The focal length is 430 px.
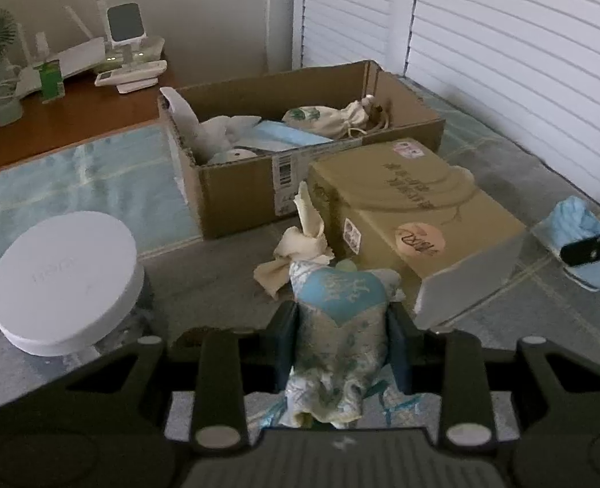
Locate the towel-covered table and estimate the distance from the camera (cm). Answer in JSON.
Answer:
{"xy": [79, 181], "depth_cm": 37.7}

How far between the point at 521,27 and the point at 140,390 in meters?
0.49

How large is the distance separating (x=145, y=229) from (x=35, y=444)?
0.957 feet

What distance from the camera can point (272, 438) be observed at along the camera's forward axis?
6.2 centimetres

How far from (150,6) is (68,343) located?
863 millimetres

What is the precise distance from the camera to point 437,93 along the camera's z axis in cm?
54.8

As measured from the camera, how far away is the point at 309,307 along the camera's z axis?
5.14 inches

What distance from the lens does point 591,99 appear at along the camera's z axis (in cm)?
33.9

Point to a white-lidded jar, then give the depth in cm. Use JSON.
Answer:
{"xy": [68, 284], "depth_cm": 20.0}

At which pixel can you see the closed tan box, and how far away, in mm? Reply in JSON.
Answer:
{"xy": [406, 215], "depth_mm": 251}

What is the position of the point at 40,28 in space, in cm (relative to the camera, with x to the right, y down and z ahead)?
(-56.8, -43.7, 69.9)

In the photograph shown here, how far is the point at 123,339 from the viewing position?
0.698 feet

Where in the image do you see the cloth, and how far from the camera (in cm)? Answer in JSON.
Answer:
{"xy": [575, 221], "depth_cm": 27.1}

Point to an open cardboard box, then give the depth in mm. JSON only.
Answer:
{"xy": [291, 169], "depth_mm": 306}

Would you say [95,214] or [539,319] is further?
[539,319]

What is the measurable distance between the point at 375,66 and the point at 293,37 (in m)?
0.65

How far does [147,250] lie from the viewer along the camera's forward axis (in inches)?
12.37

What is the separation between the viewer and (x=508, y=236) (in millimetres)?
241

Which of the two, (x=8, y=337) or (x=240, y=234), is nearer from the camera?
(x=8, y=337)

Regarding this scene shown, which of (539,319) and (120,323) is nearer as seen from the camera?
(120,323)

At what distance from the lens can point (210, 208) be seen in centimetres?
29.9

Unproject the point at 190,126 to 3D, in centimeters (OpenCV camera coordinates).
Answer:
(-9.3, -9.6, 34.0)

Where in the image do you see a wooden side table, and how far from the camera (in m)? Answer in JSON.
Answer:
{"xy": [62, 118], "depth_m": 0.598}
